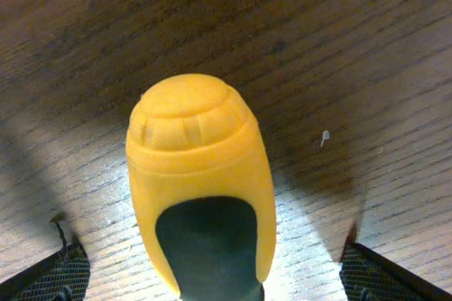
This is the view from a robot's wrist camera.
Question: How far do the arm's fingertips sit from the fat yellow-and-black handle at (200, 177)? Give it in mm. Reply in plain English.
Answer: From the fingertips, the distance to the fat yellow-and-black handle at (200, 177) comes to 54 millimetres.

